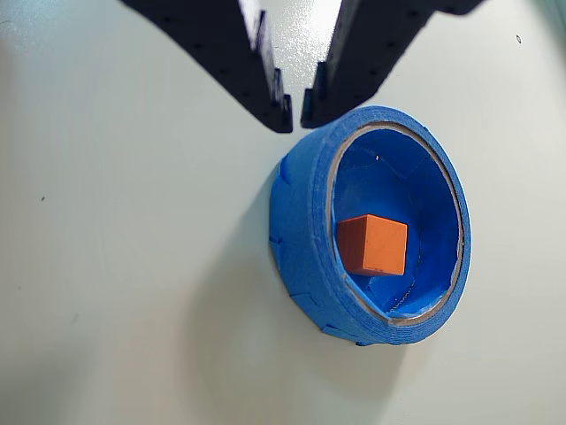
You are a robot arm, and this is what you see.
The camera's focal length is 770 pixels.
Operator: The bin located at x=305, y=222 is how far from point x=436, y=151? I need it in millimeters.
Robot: 63
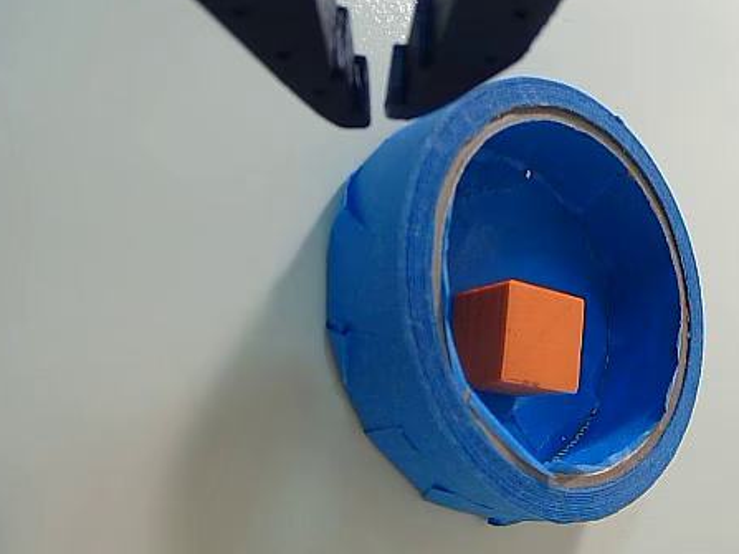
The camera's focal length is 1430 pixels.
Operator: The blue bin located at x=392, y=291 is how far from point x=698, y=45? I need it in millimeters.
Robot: 113
